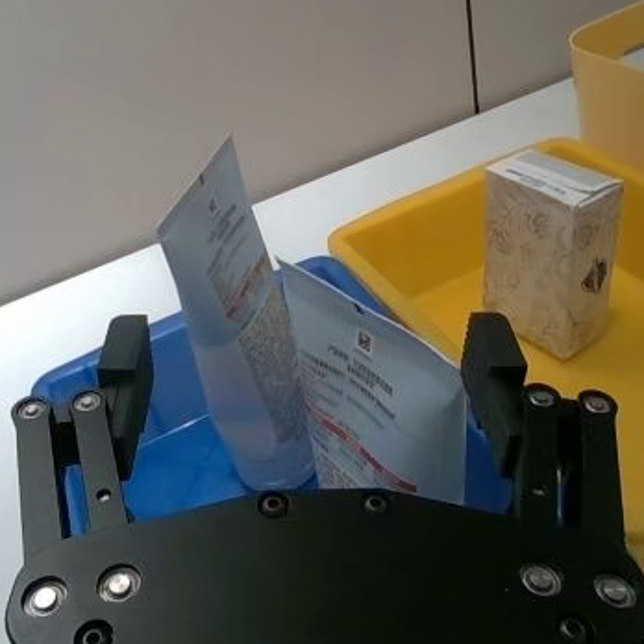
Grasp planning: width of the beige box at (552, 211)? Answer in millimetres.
63
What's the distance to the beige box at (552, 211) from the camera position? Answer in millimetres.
346
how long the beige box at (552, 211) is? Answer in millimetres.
99
